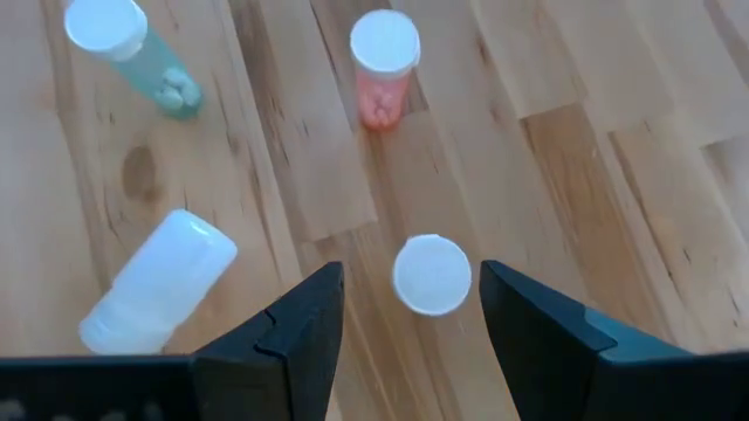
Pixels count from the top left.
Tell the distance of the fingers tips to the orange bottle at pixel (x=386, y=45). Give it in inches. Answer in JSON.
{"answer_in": 3.5}
